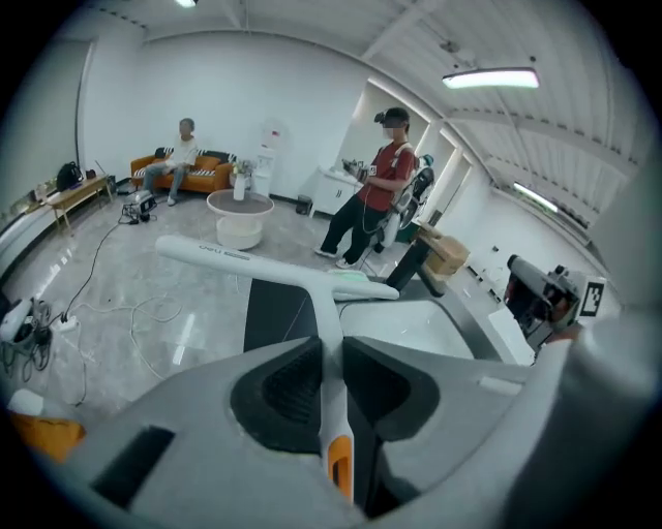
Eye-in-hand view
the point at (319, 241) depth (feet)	6.9
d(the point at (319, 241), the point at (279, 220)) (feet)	2.2
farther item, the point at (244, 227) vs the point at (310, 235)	point at (310, 235)
